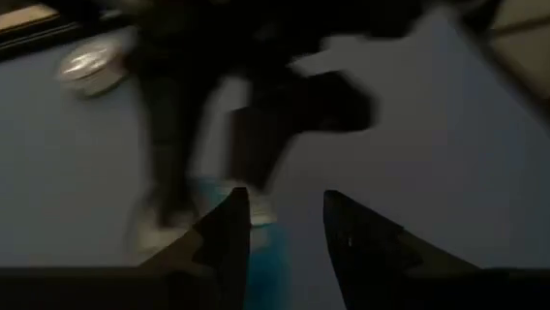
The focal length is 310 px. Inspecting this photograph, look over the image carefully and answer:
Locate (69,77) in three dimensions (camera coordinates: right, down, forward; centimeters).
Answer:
(-24.8, -9.3, 36.4)

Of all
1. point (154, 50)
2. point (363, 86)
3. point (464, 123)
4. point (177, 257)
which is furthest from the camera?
point (363, 86)

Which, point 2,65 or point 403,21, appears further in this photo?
point 2,65

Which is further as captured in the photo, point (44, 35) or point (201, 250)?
point (44, 35)

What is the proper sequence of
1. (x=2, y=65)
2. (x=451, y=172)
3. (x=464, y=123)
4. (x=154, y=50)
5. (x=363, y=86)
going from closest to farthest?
(x=154, y=50) → (x=451, y=172) → (x=464, y=123) → (x=363, y=86) → (x=2, y=65)

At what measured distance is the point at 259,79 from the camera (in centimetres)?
16.6

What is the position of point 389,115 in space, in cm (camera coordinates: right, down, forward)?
(10.5, -3.6, 29.0)

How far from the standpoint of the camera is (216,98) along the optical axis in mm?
343

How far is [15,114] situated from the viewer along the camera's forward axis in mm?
393

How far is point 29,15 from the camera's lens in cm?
54.1

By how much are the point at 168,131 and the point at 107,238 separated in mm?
190

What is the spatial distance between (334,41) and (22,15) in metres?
0.575

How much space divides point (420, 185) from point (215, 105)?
0.214 meters

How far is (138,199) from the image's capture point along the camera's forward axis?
0.284 meters

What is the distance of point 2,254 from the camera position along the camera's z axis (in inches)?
10.79

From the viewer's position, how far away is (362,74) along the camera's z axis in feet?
1.068

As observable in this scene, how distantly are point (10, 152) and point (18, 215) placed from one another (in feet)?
0.336

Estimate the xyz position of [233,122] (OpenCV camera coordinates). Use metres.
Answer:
(-0.024, -0.019, 0.182)

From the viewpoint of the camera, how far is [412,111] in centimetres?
28.8

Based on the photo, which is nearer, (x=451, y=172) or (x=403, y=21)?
(x=403, y=21)

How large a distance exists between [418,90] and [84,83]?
372 millimetres

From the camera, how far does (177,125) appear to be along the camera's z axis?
0.411 feet

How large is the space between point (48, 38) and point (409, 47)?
52.6 centimetres
